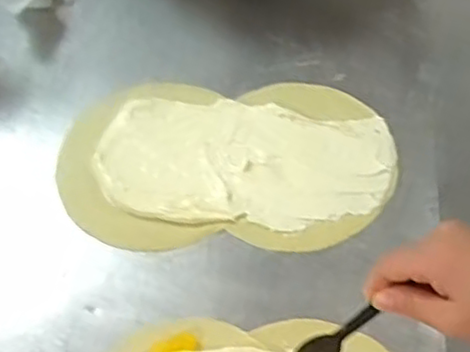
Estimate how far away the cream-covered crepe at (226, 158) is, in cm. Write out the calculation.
Opposite edges: (56, 167), (397, 167)
True span ≈ 30.7 cm
Span in the image = 397 − 56 = 341 px
Focal length ≈ 690 px
Distance from the camera = focal length × true span ÷ span in the image = 690 × 30.7 ÷ 341 = 62.1 cm
